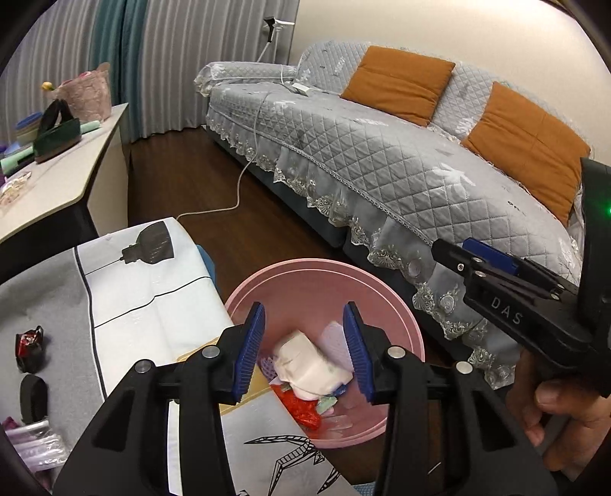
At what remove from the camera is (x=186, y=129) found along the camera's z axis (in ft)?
5.528

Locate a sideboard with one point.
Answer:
[57,183]

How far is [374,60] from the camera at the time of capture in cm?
88.6

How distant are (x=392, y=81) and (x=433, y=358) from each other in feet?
3.703

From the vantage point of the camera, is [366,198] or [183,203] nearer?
[366,198]

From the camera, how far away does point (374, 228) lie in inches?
21.42

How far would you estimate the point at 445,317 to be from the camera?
425mm

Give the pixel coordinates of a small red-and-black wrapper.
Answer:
[28,343]

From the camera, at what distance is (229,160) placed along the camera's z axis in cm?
122.4

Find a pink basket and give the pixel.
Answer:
(89, 95)

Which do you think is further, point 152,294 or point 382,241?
point 382,241

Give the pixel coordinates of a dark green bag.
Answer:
[55, 134]

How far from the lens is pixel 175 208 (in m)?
0.835

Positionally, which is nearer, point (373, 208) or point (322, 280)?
point (322, 280)

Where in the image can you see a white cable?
[238,196]

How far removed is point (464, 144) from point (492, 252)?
80.5 cm

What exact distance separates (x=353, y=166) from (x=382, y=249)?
20.9 cm

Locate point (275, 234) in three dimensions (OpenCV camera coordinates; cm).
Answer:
(-10.3, -4.7, 80.6)

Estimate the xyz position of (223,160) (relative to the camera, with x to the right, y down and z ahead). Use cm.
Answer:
(-46.7, -50.2, 122.2)

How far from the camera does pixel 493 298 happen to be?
9.1 cm

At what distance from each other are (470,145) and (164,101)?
2105mm

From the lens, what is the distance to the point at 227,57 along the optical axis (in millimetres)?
1448
